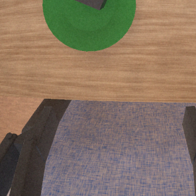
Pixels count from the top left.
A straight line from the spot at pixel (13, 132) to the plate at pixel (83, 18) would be 1.798 metres long.
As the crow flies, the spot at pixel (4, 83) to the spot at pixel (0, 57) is 0.076 metres.
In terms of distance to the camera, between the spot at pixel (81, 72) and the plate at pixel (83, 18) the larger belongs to the spot at pixel (81, 72).
